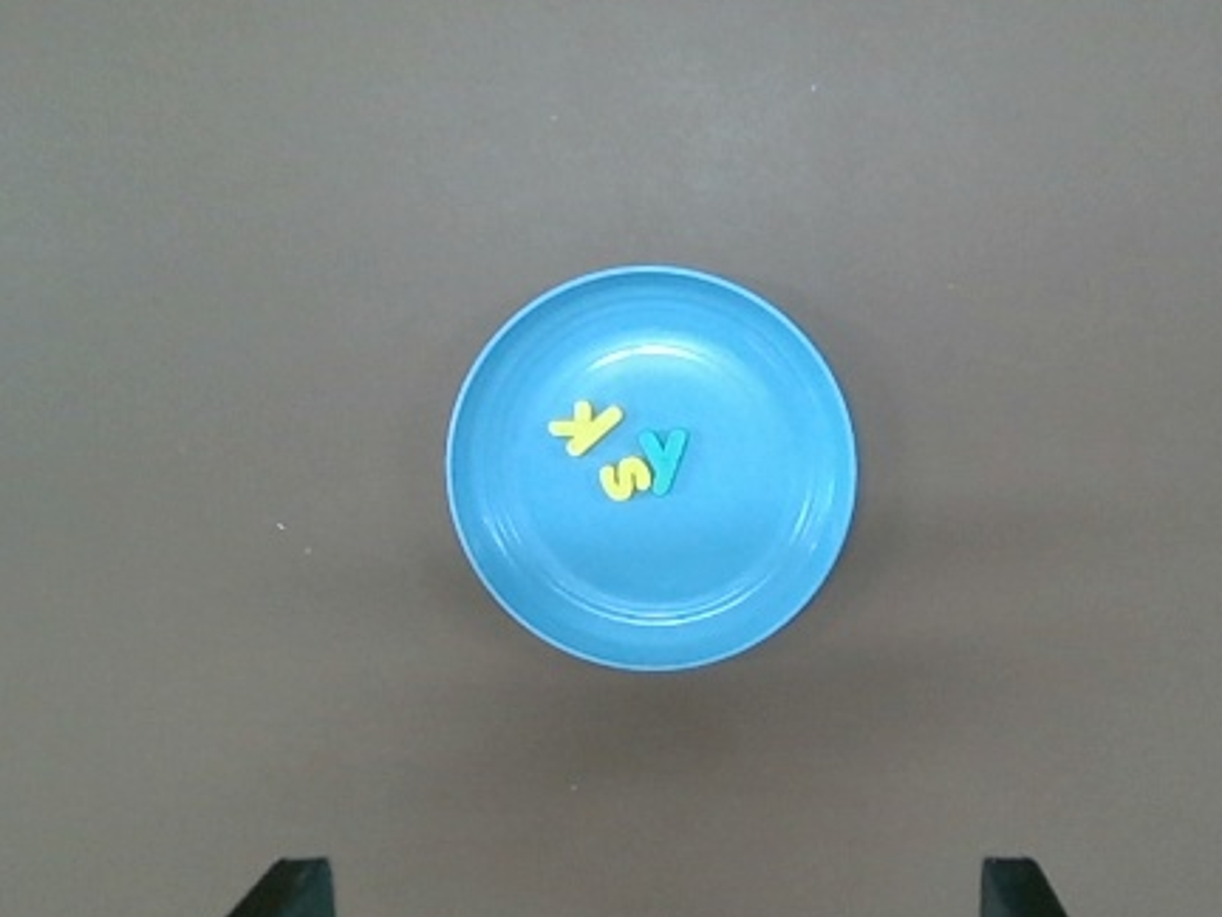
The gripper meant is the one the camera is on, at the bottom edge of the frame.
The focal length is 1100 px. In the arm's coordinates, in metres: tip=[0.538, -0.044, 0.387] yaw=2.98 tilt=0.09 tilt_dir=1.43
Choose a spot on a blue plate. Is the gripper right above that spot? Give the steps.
Blue plate: pixel (649, 454)
Where the gripper would land: (708, 453)
Gap right in the picture ≈ -0.029 m
Gap up in the picture ≈ 0.001 m
Picture right, in the arm's axes = (cos(yaw), sin(yaw)) = (cos(2.98), sin(2.98)) = (-0.987, 0.161)
Picture up, in the arm's axes = (-sin(yaw), cos(yaw)) = (-0.161, -0.987)
Move = gap right * picture right + gap up * picture up = -0.029 * (-0.987, 0.161) + 0.001 * (-0.161, -0.987) = (0.028, -0.006) m
Target = tip + move = (0.538, -0.044) + (0.028, -0.006) = (0.566, -0.050) m
Distance to move = sqrt(0.028^2 + (-0.006)^2) = 0.029 m
Lined up (within 0.02 m)? 0.029 >= 0.02, so no
